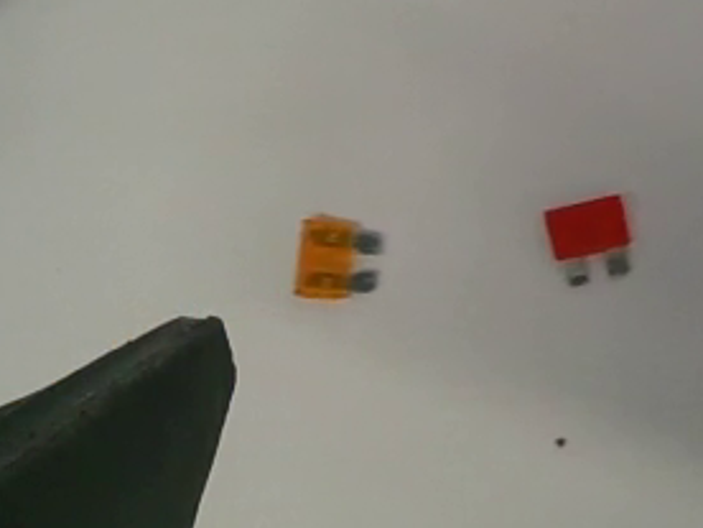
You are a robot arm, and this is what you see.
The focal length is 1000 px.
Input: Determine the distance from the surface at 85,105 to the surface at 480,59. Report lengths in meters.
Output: 0.10 m
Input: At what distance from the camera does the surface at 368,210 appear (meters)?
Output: 0.25 m
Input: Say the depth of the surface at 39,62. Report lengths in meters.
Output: 0.27 m
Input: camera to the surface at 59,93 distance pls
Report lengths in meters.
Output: 0.27 m
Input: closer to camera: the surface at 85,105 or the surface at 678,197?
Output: the surface at 678,197
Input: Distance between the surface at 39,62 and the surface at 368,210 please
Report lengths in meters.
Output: 0.09 m
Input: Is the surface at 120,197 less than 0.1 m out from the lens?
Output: no
